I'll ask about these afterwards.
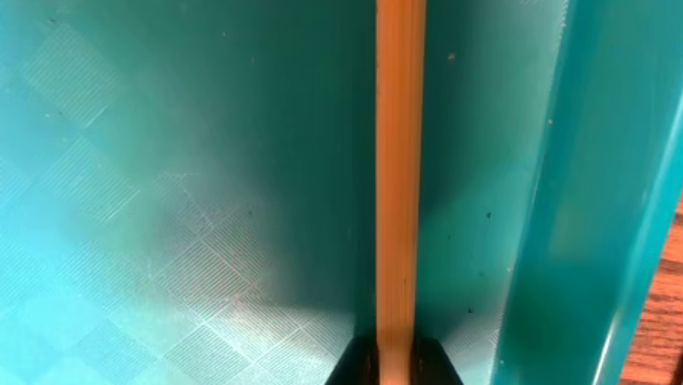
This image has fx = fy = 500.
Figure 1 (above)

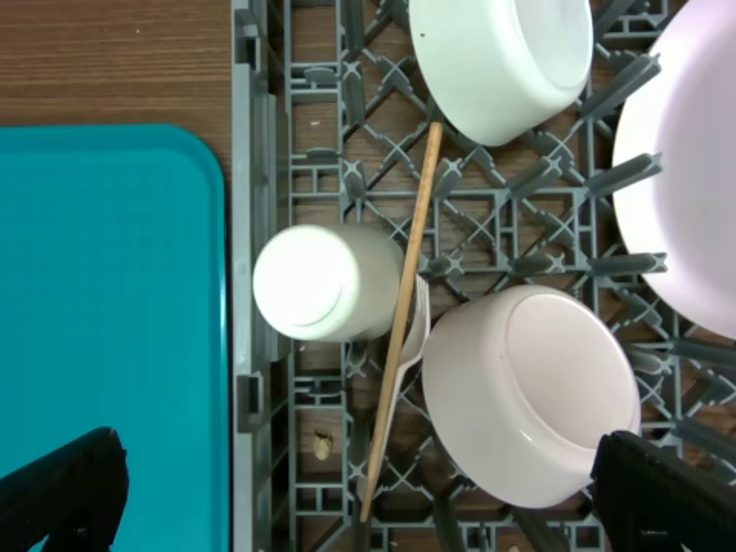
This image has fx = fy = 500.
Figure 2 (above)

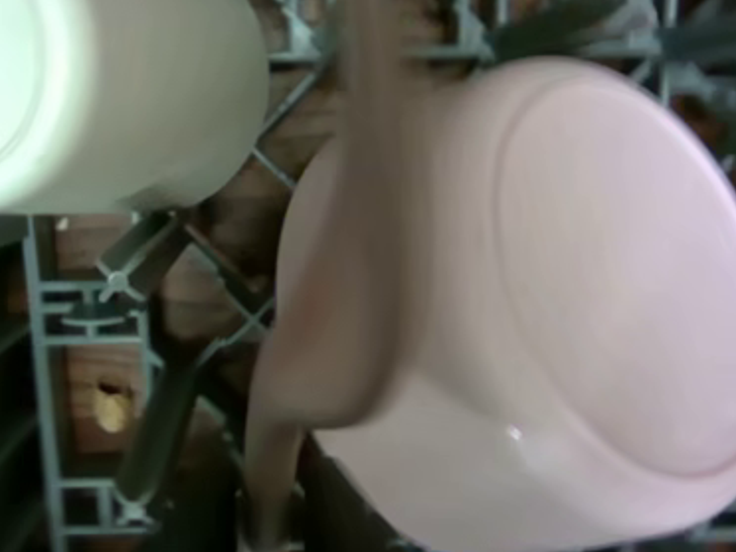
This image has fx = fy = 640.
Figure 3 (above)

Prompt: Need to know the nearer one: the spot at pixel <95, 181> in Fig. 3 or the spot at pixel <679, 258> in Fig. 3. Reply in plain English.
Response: Between the spot at pixel <679, 258> in Fig. 3 and the spot at pixel <95, 181> in Fig. 3, the nearer to the camera turns out to be the spot at pixel <95, 181> in Fig. 3.

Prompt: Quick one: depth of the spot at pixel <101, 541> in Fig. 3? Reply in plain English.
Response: Seen from the camera, the spot at pixel <101, 541> in Fig. 3 lies at a depth of 22.7 cm.

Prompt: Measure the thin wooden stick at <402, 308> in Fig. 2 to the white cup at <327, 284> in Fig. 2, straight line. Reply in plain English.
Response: The actual distance between the thin wooden stick at <402, 308> in Fig. 2 and the white cup at <327, 284> in Fig. 2 is close to 6.6 cm.

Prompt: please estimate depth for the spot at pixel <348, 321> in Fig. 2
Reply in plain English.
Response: From the lens, the spot at pixel <348, 321> in Fig. 2 is about 24.1 cm away.

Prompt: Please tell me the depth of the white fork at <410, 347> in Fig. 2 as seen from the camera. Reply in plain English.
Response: The white fork at <410, 347> in Fig. 2 appears at a camera distance of 29.2 cm.

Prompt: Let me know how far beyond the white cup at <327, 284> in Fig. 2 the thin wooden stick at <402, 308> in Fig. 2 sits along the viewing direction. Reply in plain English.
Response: The camera's distance to the thin wooden stick at <402, 308> in Fig. 2 is greater than its distance to the white cup at <327, 284> in Fig. 2 by 5.1 cm.

